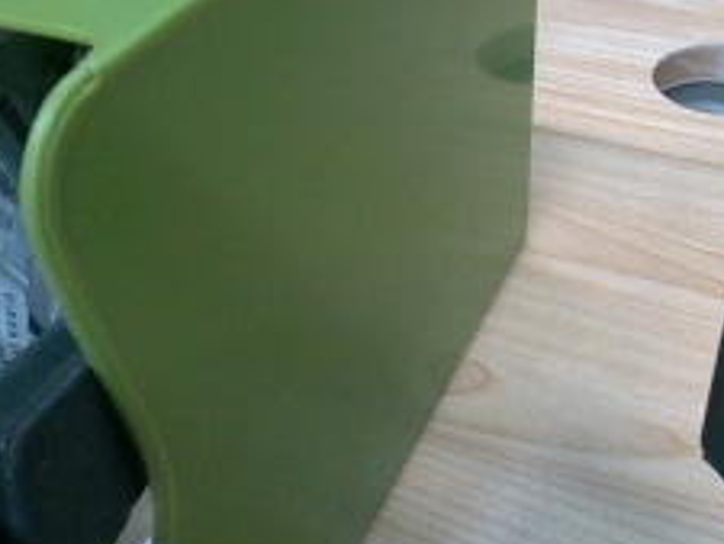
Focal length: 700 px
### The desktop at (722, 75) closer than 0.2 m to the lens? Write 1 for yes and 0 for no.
0

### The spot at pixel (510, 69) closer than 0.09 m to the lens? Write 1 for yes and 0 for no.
0

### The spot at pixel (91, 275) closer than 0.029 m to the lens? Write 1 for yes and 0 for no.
0

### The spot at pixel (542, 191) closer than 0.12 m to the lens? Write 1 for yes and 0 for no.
0

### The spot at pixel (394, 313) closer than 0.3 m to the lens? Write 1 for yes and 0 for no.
1

